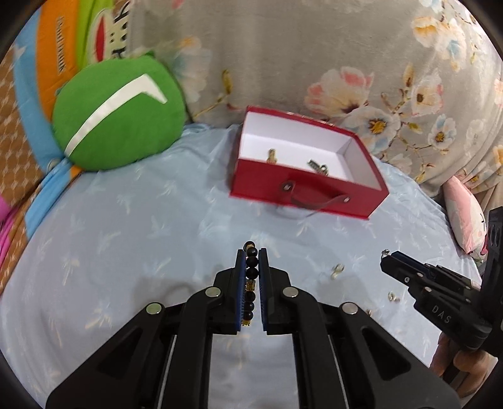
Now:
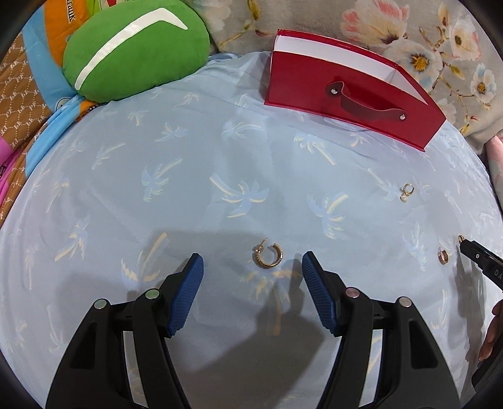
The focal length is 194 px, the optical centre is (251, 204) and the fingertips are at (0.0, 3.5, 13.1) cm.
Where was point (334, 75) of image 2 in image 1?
[286, 176]
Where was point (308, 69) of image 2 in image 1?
[266, 172]
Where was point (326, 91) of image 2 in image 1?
[280, 187]
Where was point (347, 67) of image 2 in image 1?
[298, 169]
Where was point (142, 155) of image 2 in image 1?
[138, 249]
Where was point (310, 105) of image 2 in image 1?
[267, 196]
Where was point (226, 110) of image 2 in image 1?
[199, 207]
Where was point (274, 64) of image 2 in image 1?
[238, 168]
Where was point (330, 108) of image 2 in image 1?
[283, 199]
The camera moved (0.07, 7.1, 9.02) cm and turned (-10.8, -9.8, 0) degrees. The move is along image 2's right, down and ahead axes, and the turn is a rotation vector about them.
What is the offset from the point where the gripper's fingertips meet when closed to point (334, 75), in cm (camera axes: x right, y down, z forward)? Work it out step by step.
In image 1: (286, 176)
Lens distortion: too large to triangulate
Depth ≈ 20.8 cm
Right of the camera ≈ 11.5 cm
Down from the camera ≈ -17.9 cm
From the fingertips = (right, down, depth) − fingertips = (11.5, -17.9, 20.8) − (0.0, 3.5, 13.1) = (11.5, -21.4, 7.7) cm
Would the fingertips close on that exact spot? no
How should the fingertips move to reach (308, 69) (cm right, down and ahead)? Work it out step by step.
In image 1: (266, 172)
Lens distortion: too large to triangulate
Depth ≈ 21.0 cm
Right of the camera ≈ 7.8 cm
Down from the camera ≈ -18.5 cm
From the fingertips = (right, down, depth) − fingertips = (7.8, -18.5, 21.0) − (0.0, 3.5, 13.1) = (7.8, -22.0, 7.9) cm
Would the fingertips close on that exact spot? no
